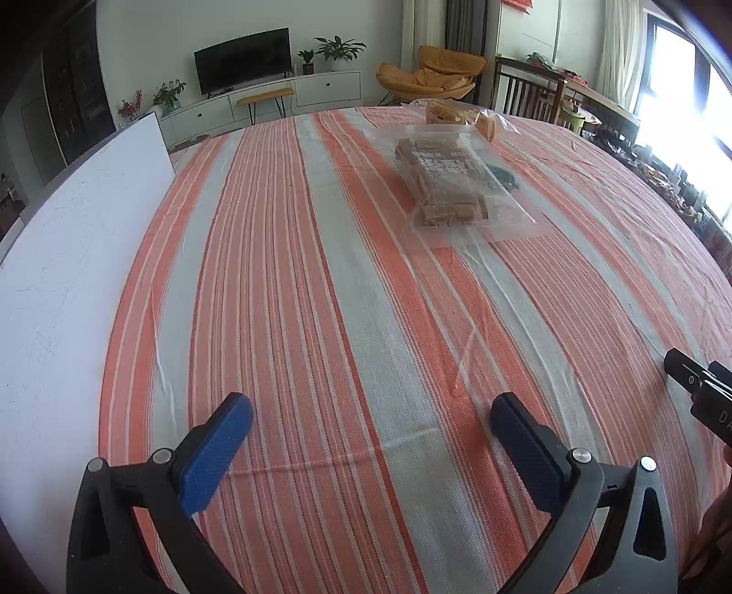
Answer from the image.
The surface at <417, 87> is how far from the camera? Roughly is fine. 135 centimetres.
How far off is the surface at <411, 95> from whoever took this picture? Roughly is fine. 141 centimetres.
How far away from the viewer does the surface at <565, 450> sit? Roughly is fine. 6 centimetres.
